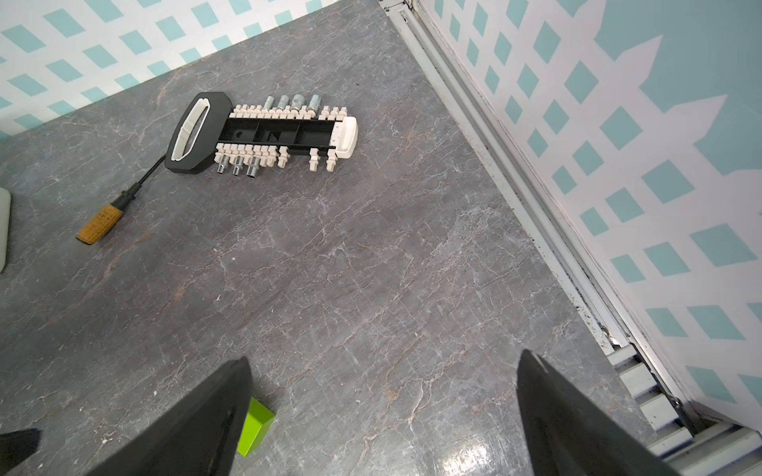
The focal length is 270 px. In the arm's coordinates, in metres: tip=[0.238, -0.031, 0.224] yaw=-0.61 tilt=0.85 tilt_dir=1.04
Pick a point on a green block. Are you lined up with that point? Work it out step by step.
Green block: pixel (260, 417)
Where the gripper would land if lowered straight down: (393, 358)
Offset right in the image ≈ -0.138 m
Offset up in the image ≈ -0.052 m
Image right, in the arm's axes = (cos(yaw), sin(yaw)) = (cos(-0.61), sin(-0.61)) = (0.820, -0.573)
Image up, in the arm's axes = (-sin(yaw), cos(yaw)) = (0.573, 0.820)
Move = offset right × image right + offset up × image up = -0.138 × (0.820, -0.573) + (-0.052) × (0.573, 0.820) = (-0.143, 0.036) m
Goal = tip + move = (0.238, -0.031) + (-0.143, 0.036) = (0.095, 0.005) m
Length of the move = √((-0.143)² + 0.036²) = 0.147 m
Lined up (within 0.02 m)? 0.147 ≥ 0.02, so no
